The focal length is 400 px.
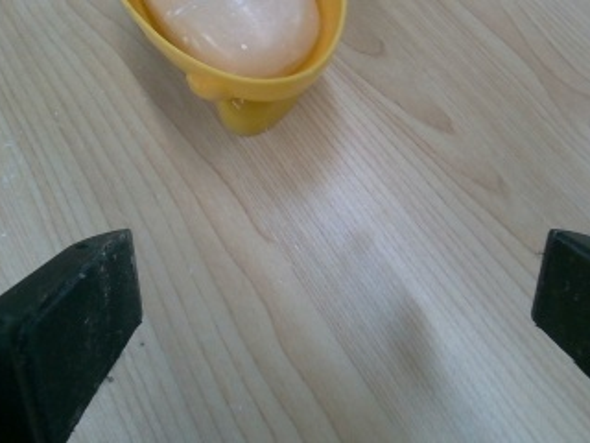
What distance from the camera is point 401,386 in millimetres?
148

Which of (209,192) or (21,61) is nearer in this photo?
(209,192)

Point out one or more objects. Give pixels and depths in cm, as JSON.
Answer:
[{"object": "yellow bowl", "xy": [270, 87], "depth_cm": 13.8}]

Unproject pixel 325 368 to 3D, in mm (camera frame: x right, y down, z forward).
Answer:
(12, 56, 152)

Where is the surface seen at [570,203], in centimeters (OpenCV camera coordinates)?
(11.5, -0.7, 16.3)

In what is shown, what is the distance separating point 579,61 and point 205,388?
21.8 centimetres

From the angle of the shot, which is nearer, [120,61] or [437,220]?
[437,220]

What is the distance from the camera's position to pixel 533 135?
17.3 centimetres

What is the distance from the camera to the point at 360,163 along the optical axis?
6.91 inches

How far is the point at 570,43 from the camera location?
18.6 centimetres

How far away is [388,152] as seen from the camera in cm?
17.6

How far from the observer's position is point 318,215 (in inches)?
6.68

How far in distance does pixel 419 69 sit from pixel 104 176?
6.06 inches

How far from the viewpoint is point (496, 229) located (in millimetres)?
162

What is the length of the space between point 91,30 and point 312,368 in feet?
0.65

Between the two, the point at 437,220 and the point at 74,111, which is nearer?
the point at 437,220

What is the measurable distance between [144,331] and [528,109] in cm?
19.0

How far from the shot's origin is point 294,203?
172 mm
